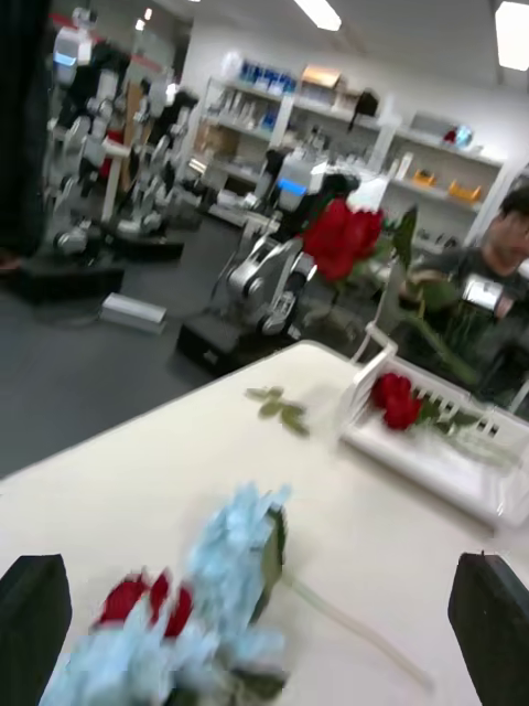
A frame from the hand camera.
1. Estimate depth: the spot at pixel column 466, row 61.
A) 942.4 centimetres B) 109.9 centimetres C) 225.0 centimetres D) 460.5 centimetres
D)
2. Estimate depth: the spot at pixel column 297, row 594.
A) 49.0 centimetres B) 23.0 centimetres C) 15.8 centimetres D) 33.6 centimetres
A)
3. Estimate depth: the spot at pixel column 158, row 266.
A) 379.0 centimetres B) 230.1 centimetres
A)
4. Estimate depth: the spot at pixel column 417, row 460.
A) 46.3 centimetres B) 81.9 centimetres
B)
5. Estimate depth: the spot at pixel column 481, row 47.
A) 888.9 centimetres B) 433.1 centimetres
B)
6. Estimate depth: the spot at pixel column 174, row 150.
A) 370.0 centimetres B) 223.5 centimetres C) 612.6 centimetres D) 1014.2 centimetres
A)
